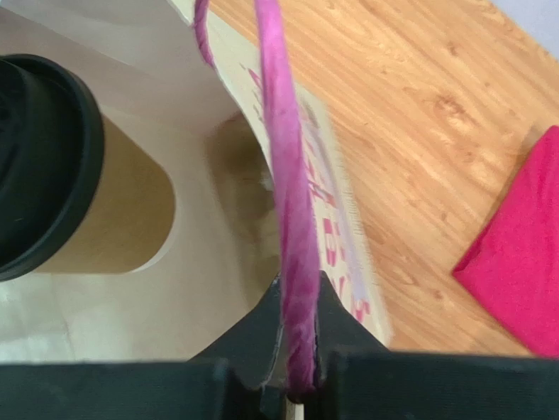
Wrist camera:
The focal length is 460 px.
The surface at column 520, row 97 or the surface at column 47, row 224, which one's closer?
the surface at column 47, row 224
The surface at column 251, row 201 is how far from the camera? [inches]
around 17.3 inches
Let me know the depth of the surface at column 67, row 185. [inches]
around 6.2 inches
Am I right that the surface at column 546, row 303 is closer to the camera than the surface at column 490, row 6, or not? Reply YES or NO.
YES
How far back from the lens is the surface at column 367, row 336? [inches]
around 3.5 inches
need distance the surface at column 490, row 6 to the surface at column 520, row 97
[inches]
around 4.6 inches
